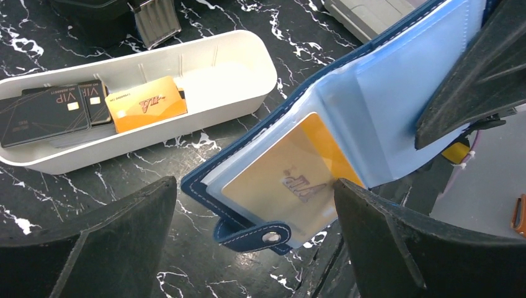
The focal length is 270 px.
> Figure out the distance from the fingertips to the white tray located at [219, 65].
33.3 cm
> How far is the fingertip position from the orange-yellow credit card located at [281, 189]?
2.6 cm
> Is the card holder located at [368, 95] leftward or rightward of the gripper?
Right
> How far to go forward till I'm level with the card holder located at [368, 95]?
0.7 cm
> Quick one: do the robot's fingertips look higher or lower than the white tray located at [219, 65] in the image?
Lower
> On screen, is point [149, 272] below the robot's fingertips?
Yes
